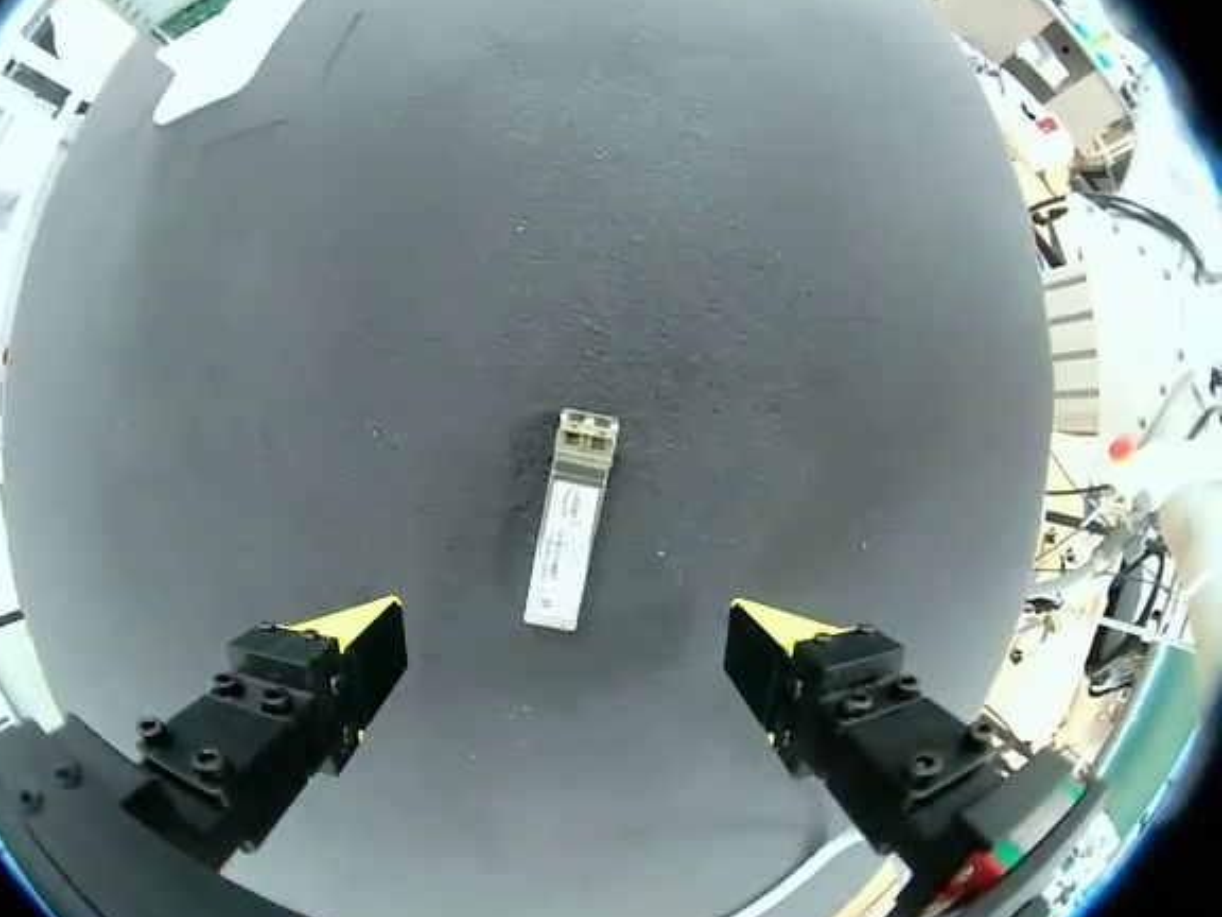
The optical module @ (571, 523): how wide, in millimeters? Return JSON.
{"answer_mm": 13}
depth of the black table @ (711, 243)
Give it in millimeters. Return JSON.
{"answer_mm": 108}
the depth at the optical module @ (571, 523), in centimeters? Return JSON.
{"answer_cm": 11}
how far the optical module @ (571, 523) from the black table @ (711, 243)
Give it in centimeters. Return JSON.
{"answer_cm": 8}
